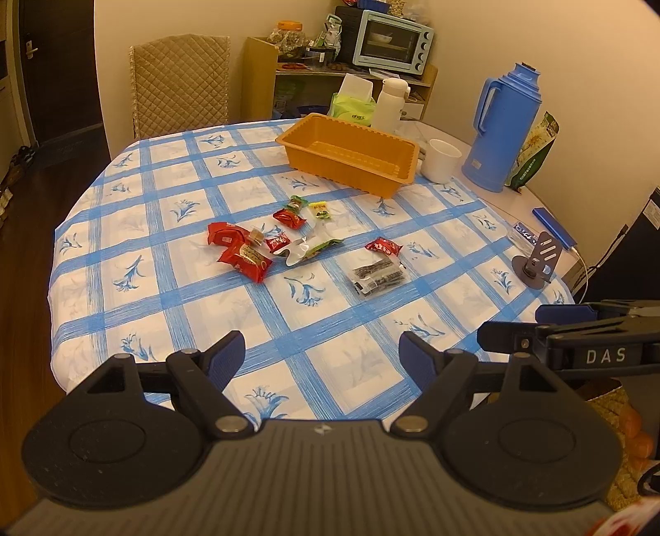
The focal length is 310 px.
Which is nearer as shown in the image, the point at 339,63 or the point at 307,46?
the point at 307,46

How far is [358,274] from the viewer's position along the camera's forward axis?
1.377 feet

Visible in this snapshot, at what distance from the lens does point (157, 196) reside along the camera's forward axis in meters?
0.49

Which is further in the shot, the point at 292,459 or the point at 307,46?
the point at 307,46

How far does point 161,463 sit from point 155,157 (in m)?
0.69

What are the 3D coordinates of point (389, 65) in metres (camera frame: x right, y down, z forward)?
(0.336, -0.974, 1.286)

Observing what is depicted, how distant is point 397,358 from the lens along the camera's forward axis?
35.7cm

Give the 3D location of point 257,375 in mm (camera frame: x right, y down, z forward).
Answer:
(-71, 126, 318)

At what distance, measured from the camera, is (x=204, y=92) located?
1.11m

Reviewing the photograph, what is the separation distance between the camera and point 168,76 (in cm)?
97.6

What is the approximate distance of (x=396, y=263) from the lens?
1.451 feet

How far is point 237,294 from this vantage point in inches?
15.18

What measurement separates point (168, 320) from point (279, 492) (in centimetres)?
35.2

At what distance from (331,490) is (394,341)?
0.35 meters

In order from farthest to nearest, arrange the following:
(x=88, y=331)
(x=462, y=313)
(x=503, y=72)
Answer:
(x=503, y=72) → (x=462, y=313) → (x=88, y=331)

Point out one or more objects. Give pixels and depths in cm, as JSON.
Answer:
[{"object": "blue-checked tablecloth", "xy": [173, 288], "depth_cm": 37.3}]

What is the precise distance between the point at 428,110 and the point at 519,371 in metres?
1.73

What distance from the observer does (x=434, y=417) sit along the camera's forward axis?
0.199ft
